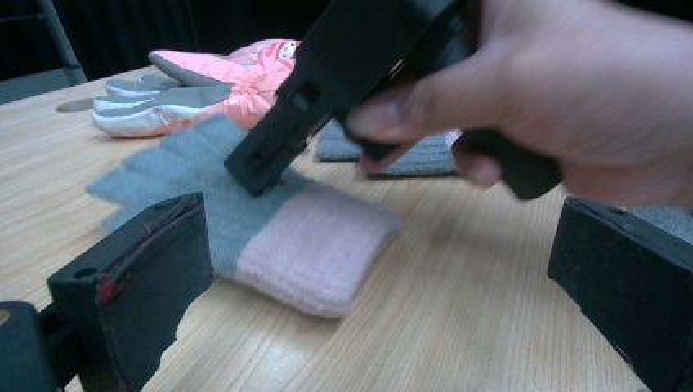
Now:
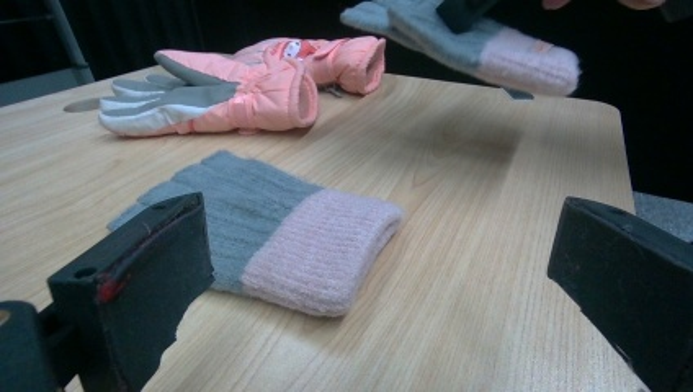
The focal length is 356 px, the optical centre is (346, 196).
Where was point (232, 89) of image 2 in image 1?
[227, 89]
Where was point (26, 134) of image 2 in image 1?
[18, 134]
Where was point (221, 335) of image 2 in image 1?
[217, 335]
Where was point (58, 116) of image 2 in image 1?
[50, 116]
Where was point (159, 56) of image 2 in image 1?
[153, 56]
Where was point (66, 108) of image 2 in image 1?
[58, 108]
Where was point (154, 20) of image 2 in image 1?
[148, 20]
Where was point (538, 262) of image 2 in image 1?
[532, 262]
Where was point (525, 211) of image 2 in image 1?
[519, 211]
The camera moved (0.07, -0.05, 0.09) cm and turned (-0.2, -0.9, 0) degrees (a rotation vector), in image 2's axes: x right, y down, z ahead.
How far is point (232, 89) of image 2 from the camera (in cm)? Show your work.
Match in image 1: (227, 89)
Lens distortion: small
With the camera's turn undone = (227, 89) rotated by (0.2, 0.9, 0) degrees = (233, 88)
Shift in x = 233 - 232 = 1 px, too small to triangulate
Depth: about 31.4 cm
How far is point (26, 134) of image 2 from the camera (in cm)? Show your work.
Match in image 1: (18, 134)
Lens distortion: small
With the camera's turn undone = (18, 134) rotated by (0.2, 0.9, 0) degrees = (28, 134)
Shift in x = 28 - 26 = 2 px, too small to triangulate
Depth: about 33.7 cm
